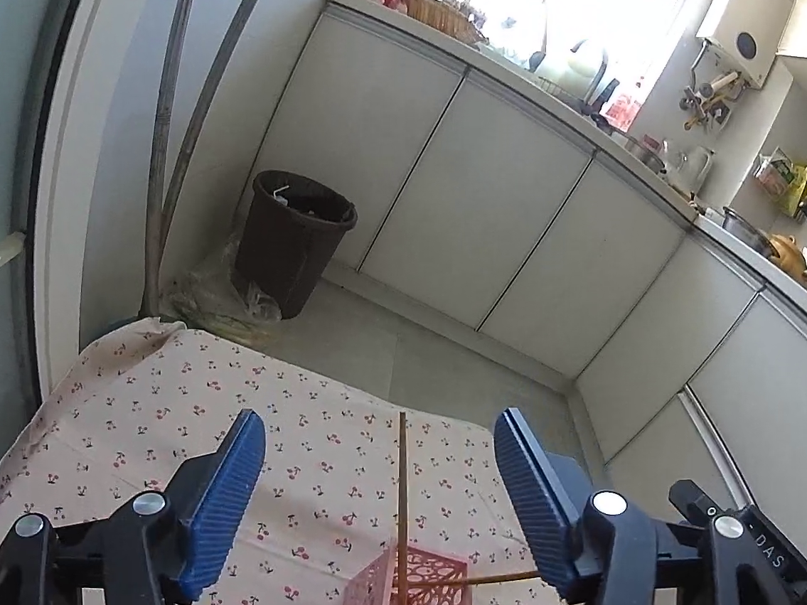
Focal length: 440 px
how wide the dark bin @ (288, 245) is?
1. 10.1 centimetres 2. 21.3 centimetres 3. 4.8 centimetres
2
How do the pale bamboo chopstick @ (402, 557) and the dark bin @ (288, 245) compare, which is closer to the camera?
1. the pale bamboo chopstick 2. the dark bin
1
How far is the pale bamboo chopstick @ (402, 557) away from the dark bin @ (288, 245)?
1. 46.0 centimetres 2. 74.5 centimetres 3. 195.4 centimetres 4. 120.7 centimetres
2
